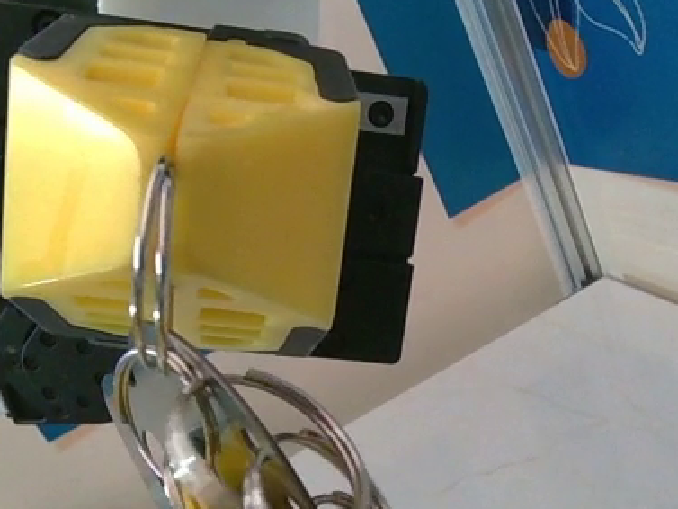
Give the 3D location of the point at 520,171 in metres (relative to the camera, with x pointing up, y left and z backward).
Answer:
(0.096, -0.212, -0.853)

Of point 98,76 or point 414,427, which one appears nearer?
point 98,76

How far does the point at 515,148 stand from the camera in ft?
2.76

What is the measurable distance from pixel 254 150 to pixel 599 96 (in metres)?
0.69

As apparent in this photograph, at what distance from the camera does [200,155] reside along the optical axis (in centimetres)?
8.0

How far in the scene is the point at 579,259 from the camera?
0.87 metres

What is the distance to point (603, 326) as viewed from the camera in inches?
29.30

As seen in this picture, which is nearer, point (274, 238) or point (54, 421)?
point (274, 238)

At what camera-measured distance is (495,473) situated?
1.993ft

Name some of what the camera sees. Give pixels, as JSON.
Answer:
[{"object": "keyring", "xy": [155, 270]}]

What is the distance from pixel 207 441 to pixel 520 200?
2.694 ft

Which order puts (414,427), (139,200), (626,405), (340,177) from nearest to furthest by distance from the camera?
1. (139,200)
2. (340,177)
3. (626,405)
4. (414,427)

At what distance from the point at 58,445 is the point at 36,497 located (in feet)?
0.23

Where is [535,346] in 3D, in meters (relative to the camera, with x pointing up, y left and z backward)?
(-0.099, -0.209, -0.764)

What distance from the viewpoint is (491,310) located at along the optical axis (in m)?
0.88

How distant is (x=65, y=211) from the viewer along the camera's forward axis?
0.287 ft

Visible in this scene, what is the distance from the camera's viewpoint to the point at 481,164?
0.84m
